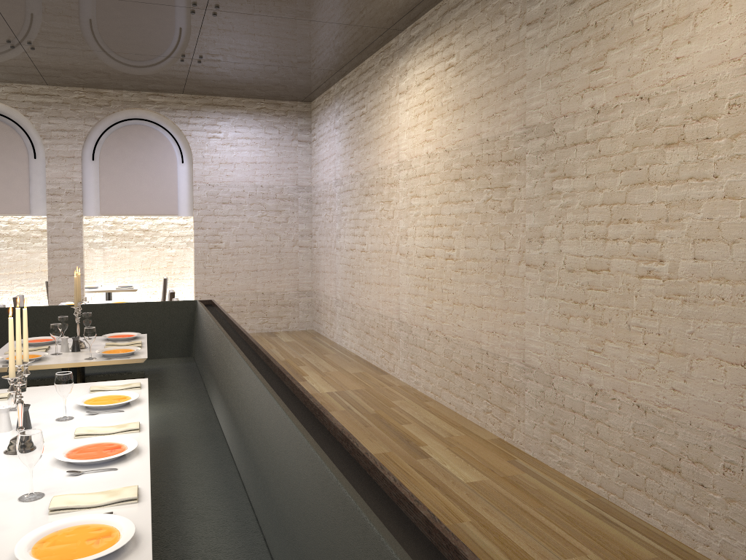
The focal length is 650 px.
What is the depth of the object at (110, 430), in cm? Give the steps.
Opposite edges: (74, 432), (139, 426)
Physical size: about 30.1 cm
Size in pixels = sqrt((139 - 74)^2 + (432 - 426)^2) = 65 px
Distance = focal length * physical size / size in pixels = 650 * 30.1 / 65 = 301.0 cm
